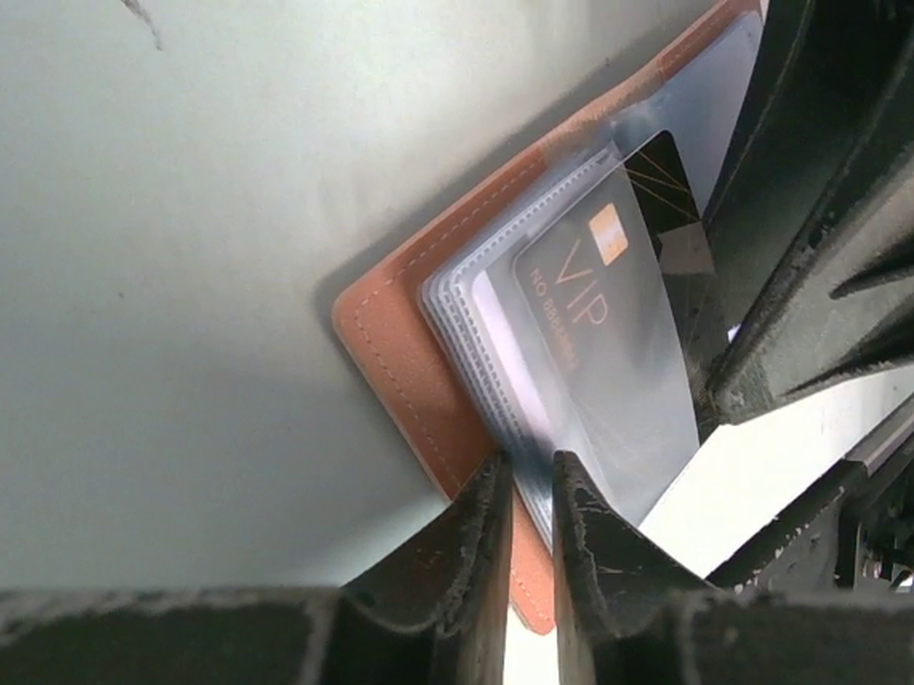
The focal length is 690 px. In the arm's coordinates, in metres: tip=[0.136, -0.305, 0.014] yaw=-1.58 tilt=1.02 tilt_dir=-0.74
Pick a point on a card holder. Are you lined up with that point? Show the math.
Card holder: at (384, 332)
Where the gripper would land if lowered straight down: (497, 459)
Error right in the picture ≈ -0.030 m
Error up in the picture ≈ 0.032 m
Picture right, in the arm's axes = (cos(yaw), sin(yaw)) = (cos(-1.58), sin(-1.58)) = (-0.009, -1.000)
Picture up, in the arm's axes = (-sin(yaw), cos(yaw)) = (1.000, -0.009)
Move = error right · picture right + error up · picture up = -0.030 · (-0.009, -1.000) + 0.032 · (1.000, -0.009) = (0.032, 0.030) m
Target = tip + move = (0.136, -0.305) + (0.032, 0.030) = (0.168, -0.275) m
Length of the move = √(0.032² + 0.030²) = 0.044 m
Lined up (within 0.02 m)? 0.044 ≥ 0.02, so no
